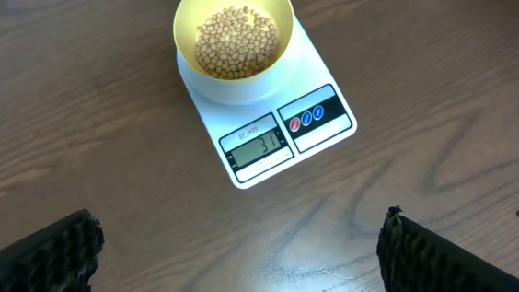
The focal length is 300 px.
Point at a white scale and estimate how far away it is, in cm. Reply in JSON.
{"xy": [319, 65], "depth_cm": 33.6}
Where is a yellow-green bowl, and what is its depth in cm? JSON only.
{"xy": [189, 14], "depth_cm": 31.4}
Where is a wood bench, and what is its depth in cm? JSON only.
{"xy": [55, 99], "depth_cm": 38.1}
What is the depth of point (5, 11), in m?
0.416
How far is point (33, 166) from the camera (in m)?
0.365
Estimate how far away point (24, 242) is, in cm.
7.0
